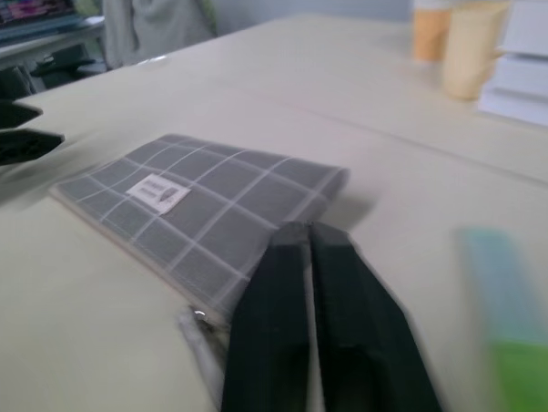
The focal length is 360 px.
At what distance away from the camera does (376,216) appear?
9.71 inches

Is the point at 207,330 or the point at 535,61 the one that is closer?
the point at 207,330

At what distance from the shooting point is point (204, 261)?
20.2cm

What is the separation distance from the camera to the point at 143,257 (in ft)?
0.719

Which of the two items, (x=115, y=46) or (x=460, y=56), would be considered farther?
(x=115, y=46)

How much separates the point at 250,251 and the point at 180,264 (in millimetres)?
41

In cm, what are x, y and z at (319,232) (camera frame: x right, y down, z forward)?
(1.1, 0.6, 8.5)

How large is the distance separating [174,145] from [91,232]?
0.340 ft

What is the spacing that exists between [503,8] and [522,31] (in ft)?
0.119

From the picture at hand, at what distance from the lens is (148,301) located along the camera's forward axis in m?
0.211

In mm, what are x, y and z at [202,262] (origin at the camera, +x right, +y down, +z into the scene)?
(-40, 31, 201)

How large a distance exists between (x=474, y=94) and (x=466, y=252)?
22.6 cm

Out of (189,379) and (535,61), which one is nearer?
(189,379)

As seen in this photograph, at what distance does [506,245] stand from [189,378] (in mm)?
189

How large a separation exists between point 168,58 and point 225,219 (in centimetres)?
53.5

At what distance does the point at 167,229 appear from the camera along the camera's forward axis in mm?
227

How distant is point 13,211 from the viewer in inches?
12.13

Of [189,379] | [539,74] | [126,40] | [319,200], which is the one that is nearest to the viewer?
[189,379]

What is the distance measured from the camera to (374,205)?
10.04 inches

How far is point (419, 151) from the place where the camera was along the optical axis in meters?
0.306

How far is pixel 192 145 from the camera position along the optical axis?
1.020 feet

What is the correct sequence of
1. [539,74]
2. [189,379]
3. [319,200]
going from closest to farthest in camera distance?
1. [189,379]
2. [319,200]
3. [539,74]

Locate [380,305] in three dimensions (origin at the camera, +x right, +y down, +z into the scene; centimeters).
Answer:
(2.0, 1.8, 6.7)
